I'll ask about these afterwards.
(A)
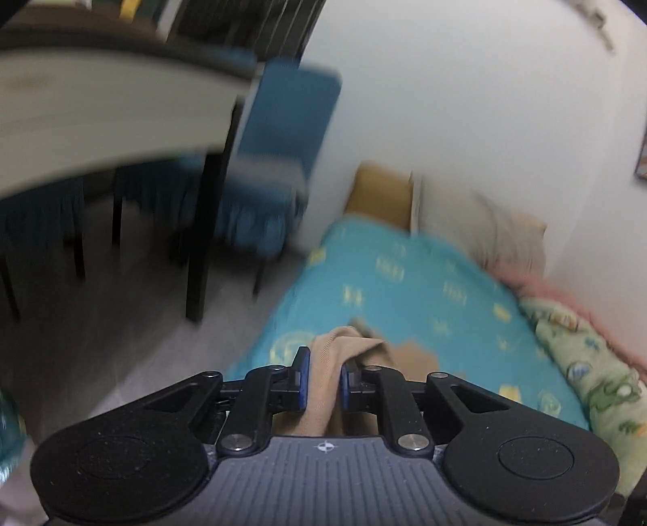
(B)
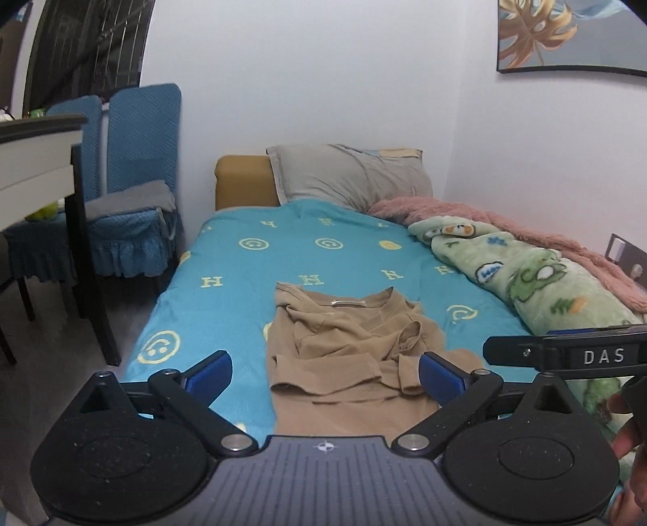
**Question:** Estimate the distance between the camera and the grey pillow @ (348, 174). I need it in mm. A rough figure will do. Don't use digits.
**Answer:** One thousand ninety-seven millimetres.

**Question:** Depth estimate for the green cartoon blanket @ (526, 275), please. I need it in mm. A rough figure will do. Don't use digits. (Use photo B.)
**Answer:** Five hundred seventy-three millimetres.

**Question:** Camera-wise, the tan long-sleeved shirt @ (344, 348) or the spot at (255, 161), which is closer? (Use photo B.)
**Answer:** The tan long-sleeved shirt @ (344, 348).

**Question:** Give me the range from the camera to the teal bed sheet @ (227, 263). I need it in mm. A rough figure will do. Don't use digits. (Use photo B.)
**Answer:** Six hundred thirty-five millimetres.

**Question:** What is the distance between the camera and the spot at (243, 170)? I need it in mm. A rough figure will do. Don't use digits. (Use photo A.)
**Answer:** One thousand eighteen millimetres.

